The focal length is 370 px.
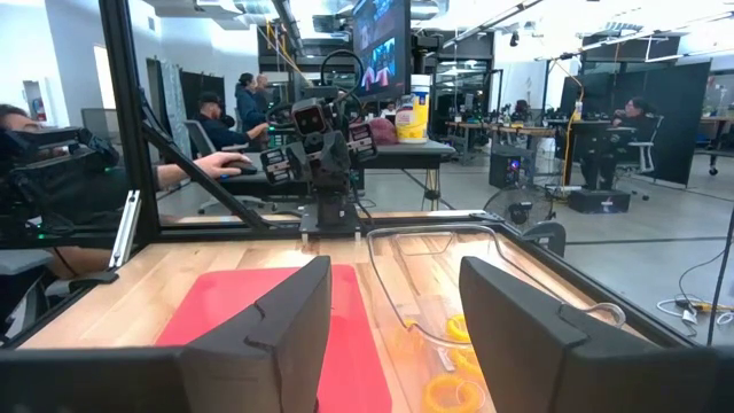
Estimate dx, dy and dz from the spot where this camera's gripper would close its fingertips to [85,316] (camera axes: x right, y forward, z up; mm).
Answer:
(-366, 361, -118)

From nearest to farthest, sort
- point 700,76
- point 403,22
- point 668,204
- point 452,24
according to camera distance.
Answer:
point 403,22 → point 700,76 → point 668,204 → point 452,24

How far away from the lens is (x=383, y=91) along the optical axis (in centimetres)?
115.6

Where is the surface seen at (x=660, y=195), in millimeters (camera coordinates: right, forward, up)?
(3701, 4585, 167)

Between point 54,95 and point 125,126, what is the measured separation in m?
4.295

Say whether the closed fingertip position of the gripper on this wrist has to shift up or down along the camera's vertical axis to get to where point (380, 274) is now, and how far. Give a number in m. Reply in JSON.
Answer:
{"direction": "down", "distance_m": 0.086}

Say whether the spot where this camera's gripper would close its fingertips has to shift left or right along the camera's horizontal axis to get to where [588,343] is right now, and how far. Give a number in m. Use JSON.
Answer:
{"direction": "right", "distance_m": 0.026}

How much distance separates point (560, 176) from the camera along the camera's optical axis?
4261mm

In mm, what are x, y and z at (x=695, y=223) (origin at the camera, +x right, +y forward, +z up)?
(3231, 3573, -138)

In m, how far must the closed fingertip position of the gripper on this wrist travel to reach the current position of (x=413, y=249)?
0.597

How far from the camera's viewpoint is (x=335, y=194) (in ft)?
2.475

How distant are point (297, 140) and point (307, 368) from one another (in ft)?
1.805

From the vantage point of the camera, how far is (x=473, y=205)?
3.988 metres

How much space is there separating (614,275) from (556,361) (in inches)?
117.36

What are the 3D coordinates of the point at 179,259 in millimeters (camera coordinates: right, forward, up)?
(-321, 646, -89)

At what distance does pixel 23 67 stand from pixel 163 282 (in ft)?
15.181

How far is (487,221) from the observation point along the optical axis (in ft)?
2.691

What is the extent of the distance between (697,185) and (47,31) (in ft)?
25.906

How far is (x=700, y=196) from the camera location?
451.3 cm

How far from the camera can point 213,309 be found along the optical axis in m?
0.479

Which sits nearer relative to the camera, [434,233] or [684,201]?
[434,233]

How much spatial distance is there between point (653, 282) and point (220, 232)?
109.28 inches

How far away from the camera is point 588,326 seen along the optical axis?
6.5cm

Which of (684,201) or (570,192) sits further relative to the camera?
(684,201)

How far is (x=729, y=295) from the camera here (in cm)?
222.4

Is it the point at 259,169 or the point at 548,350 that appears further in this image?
the point at 259,169

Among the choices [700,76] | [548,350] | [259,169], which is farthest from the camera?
[700,76]
